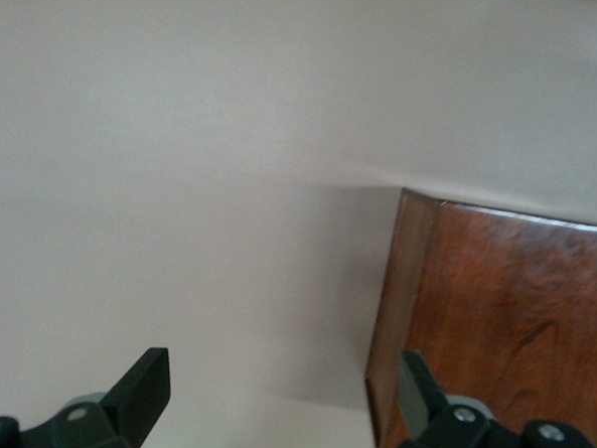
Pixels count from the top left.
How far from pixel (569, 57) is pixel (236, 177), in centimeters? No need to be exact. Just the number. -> 56
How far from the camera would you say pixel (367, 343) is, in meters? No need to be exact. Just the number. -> 0.68
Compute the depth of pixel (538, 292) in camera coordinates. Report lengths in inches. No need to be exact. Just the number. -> 17
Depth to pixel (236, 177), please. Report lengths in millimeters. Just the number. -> 656
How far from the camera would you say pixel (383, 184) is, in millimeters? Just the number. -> 637
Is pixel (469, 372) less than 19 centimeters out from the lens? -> Nope
